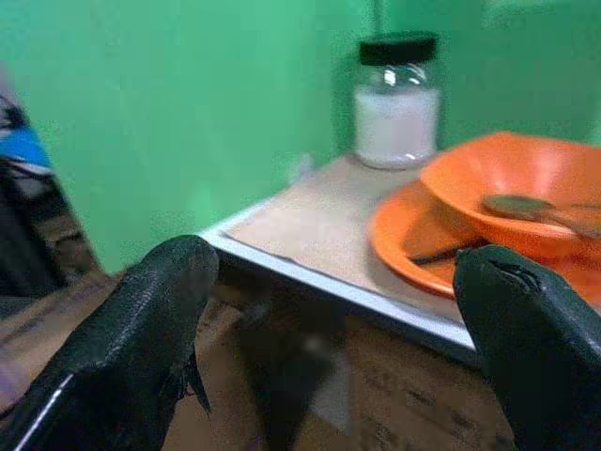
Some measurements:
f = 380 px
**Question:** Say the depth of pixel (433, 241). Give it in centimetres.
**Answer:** roughly 34 cm

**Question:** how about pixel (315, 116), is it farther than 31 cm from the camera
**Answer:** yes

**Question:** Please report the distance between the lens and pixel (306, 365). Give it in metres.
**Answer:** roughly 0.82 m

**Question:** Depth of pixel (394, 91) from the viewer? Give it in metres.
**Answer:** roughly 0.46 m

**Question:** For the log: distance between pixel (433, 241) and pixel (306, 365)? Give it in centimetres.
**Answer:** roughly 57 cm

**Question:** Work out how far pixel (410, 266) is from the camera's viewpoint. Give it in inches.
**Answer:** roughly 12 in

